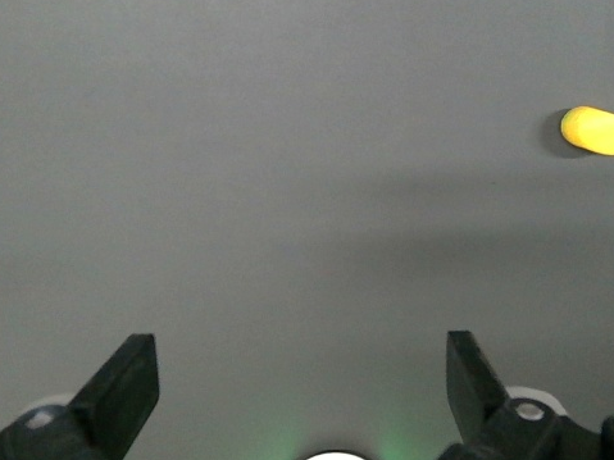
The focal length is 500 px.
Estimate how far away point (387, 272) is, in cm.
63.8
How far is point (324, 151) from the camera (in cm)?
60.0
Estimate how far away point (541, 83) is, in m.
0.579
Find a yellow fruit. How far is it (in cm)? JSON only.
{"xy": [599, 132], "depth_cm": 53.0}
